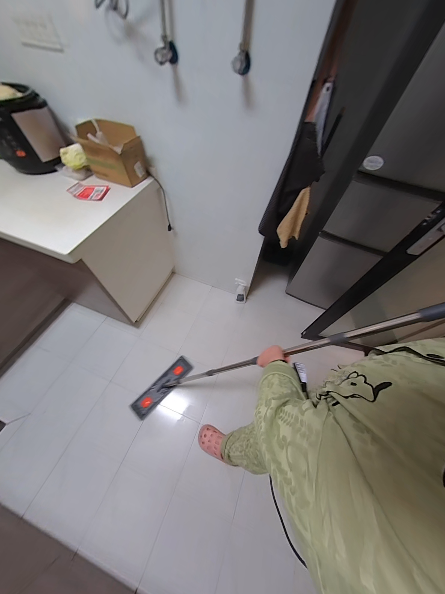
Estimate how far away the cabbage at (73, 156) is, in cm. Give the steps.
Edges: (69, 145), (78, 170)
Real size ≈ 11.7 cm
Size in pixels = sqrt((78 - 69)^2 + (170 - 145)^2) = 27 px
Focal length ≈ 190 px
Depth = focal length * real size / size in pixels = 190 * 11.7 / 27 = 82.3 cm
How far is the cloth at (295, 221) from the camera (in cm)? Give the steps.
Edges: (303, 189), (282, 248)
Real size ≈ 28.4 cm
Size in pixels = sqrt((303 - 282)^2 + (248 - 189)^2) = 63 px
Depth = focal length * real size / size in pixels = 190 * 28.4 / 63 = 85.7 cm
